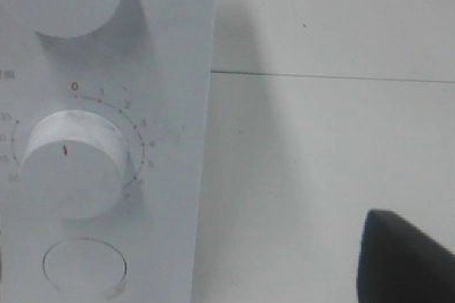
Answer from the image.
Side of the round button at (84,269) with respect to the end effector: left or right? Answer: left
